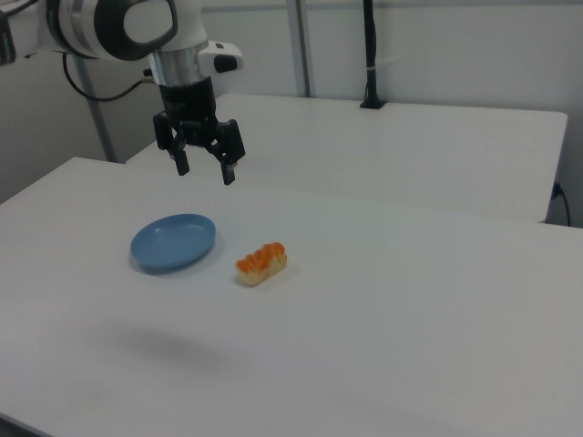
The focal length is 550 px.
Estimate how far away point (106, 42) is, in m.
0.65
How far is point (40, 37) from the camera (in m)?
0.69
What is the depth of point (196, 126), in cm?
82.3
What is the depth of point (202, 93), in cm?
78.6
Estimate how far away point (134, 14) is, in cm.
64.6
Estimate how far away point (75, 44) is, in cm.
68.3
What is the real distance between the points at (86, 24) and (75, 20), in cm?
2.3
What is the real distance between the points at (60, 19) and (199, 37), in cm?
17.3
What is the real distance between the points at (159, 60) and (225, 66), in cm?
9.0
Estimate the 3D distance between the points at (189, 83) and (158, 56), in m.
0.06
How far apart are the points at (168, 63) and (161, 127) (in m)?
0.14
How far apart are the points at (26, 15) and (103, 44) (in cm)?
11.3
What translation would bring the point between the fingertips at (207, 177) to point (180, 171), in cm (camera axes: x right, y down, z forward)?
-4.4, -1.1, 0.7
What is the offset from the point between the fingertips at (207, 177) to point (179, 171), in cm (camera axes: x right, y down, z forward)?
-4.5, -1.1, 0.8
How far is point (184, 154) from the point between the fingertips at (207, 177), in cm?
5.5
